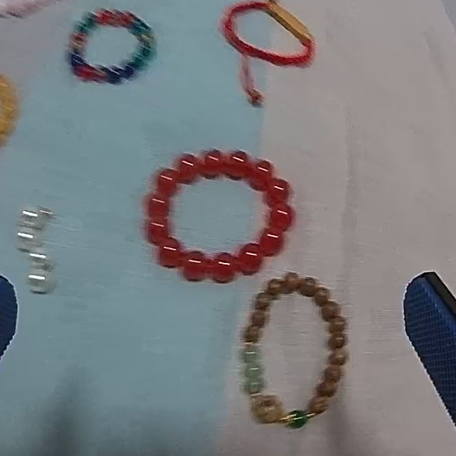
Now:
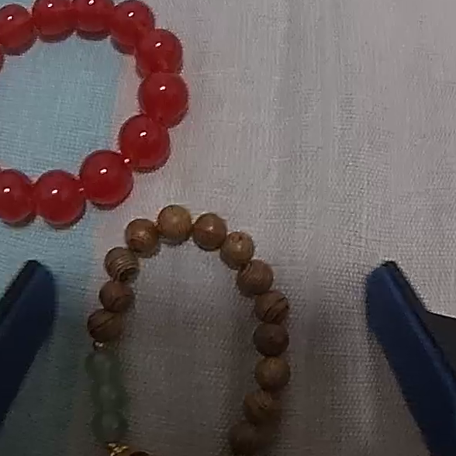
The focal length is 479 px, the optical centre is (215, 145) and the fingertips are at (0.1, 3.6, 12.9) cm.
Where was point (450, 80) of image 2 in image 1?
[444, 210]
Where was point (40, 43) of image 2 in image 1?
[204, 178]
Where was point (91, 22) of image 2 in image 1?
[237, 171]
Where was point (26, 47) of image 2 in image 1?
[196, 180]
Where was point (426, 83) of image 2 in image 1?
[429, 212]
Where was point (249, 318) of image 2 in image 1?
[326, 330]
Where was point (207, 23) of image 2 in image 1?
[303, 174]
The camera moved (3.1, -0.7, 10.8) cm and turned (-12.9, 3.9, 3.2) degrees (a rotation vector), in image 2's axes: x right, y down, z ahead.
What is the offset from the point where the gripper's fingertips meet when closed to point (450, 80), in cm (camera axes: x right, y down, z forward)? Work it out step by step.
Same point in image 1: (444, 210)
Lens distortion: too large to triangulate
Depth by eye ~ 13.6 cm
Right of the camera ~ 7.4 cm
Down from the camera ~ -2.0 cm
From the fingertips = (right, down, depth) - fingertips = (7.4, -2.0, 13.6) - (0.1, 3.6, 12.9) = (7.3, -5.6, 0.7) cm
Would closing now pinch that exact spot? no
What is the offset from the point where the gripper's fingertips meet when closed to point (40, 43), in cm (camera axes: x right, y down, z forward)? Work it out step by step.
Same point in image 1: (204, 178)
Lens distortion: too large to triangulate
Depth by eye ~ 13.7 cm
Right of the camera ~ -5.3 cm
Down from the camera ~ -3.1 cm
From the fingertips = (right, down, depth) - fingertips = (-5.3, -3.1, 13.7) - (0.1, 3.6, 12.9) = (-5.4, -6.7, 0.8) cm
Would closing now pinch that exact spot? no
